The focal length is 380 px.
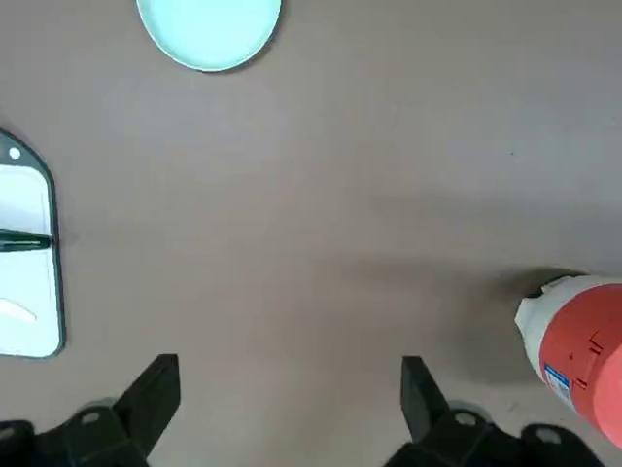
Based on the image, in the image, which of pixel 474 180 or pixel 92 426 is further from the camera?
pixel 474 180

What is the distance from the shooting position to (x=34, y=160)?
534 millimetres

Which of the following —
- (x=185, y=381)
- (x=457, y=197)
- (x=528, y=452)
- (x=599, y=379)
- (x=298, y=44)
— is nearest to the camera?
(x=528, y=452)

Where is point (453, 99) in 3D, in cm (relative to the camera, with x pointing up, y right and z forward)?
(18.6, 18.8, 50.1)

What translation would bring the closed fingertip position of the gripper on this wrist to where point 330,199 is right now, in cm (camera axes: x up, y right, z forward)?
(10.6, 3.4, 38.0)

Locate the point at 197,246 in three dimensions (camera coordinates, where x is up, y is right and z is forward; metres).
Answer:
(-0.011, -0.170, 0.558)

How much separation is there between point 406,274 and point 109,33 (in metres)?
0.528

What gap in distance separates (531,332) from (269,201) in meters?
0.402

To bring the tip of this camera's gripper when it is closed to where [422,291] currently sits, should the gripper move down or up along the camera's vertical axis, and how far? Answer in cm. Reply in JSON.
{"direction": "down", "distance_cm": 2.7}

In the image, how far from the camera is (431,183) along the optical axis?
52.5 cm

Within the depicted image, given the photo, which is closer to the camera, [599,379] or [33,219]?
[599,379]

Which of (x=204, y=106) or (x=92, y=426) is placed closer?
(x=92, y=426)

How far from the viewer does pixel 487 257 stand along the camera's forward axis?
1.788 feet

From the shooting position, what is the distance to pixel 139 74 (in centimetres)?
50.9

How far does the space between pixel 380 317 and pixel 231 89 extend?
39.0 cm

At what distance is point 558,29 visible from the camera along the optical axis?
0.478 meters

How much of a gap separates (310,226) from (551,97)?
36.5cm

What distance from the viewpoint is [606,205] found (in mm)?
523

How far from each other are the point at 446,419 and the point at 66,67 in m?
0.624

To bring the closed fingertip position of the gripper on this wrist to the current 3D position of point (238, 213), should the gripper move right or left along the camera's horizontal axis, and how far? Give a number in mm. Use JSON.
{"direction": "left", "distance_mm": 99}

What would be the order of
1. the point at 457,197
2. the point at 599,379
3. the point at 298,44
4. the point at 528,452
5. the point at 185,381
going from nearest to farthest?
1. the point at 528,452
2. the point at 599,379
3. the point at 298,44
4. the point at 457,197
5. the point at 185,381

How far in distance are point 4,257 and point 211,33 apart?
0.455m

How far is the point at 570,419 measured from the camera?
59.5 centimetres

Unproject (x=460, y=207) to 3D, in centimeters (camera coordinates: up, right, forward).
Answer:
(4.4, 20.8, 53.1)

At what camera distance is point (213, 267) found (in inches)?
22.21

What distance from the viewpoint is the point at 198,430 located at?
626 mm

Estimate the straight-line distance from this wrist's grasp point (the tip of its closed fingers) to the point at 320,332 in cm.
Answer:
43.4
